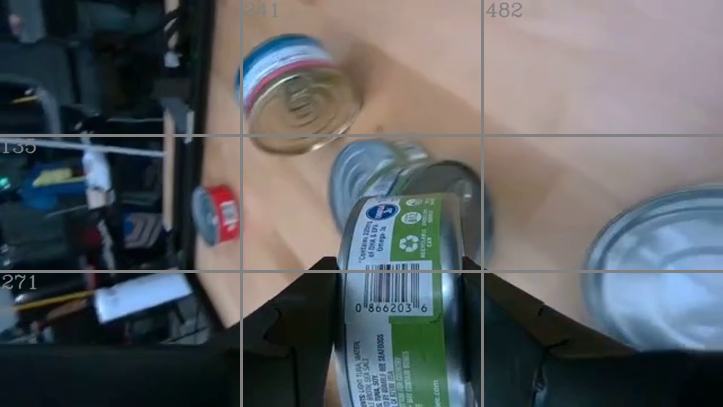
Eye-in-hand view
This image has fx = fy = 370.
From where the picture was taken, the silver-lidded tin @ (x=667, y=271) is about 5 inches away.
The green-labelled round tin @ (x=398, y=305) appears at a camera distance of 4 inches.
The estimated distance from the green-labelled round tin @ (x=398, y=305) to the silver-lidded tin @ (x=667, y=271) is 5 inches.
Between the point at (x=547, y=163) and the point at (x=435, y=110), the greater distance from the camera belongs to the point at (x=435, y=110).
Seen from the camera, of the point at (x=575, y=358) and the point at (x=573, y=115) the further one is the point at (x=573, y=115).
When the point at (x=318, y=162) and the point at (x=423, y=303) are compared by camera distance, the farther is the point at (x=318, y=162).
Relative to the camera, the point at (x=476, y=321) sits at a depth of 3 inches.
